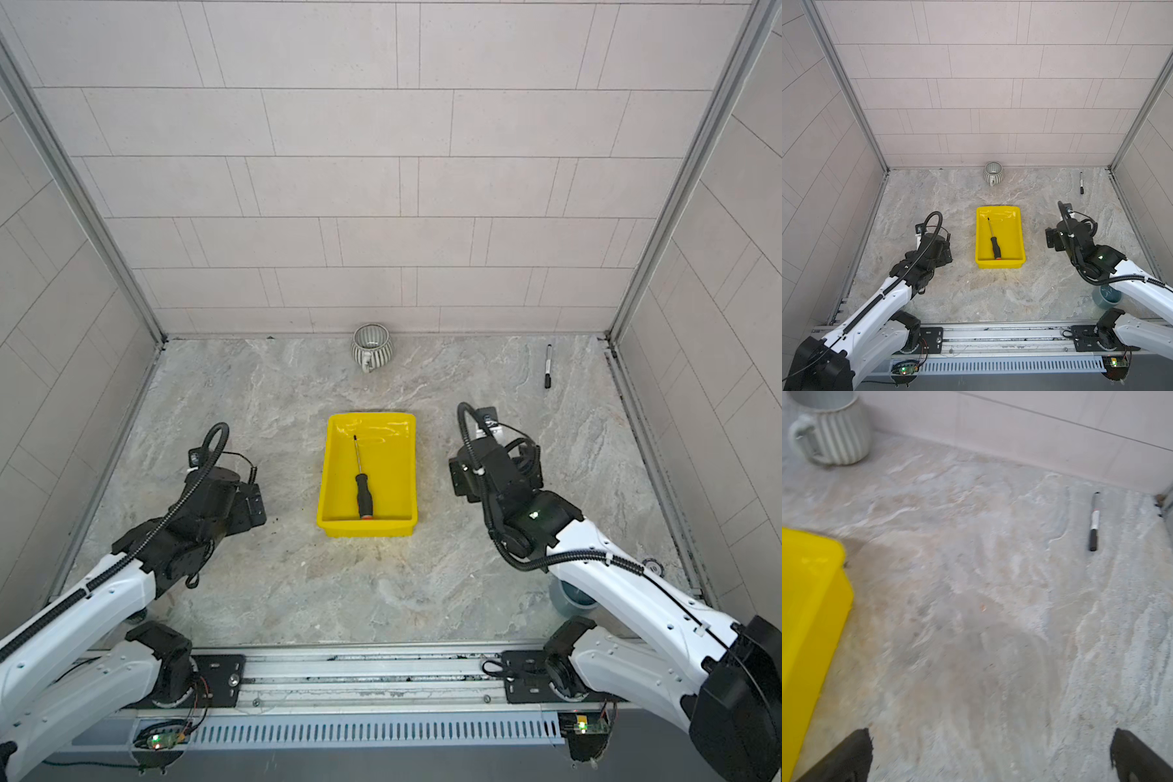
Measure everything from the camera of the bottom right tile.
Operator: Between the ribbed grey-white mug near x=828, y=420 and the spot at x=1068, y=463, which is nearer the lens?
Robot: The ribbed grey-white mug near x=828, y=420
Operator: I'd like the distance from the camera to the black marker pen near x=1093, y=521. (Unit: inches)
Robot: Roughly 16.4 inches
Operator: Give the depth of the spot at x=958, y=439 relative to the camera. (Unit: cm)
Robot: Roughly 47.7 centimeters
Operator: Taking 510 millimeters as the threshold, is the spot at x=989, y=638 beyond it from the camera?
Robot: No
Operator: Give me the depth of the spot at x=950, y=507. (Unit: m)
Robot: Roughly 0.400 meters
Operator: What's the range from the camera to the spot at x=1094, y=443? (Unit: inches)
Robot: Roughly 17.7 inches
